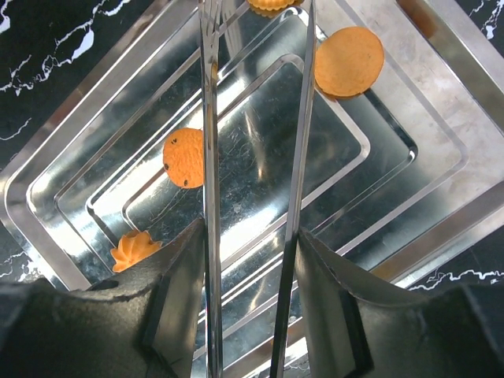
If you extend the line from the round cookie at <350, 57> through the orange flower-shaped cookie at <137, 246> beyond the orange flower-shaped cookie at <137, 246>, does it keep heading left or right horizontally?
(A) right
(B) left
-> B
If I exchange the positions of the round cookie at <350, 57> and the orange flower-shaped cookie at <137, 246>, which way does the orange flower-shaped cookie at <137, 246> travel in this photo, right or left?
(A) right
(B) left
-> A
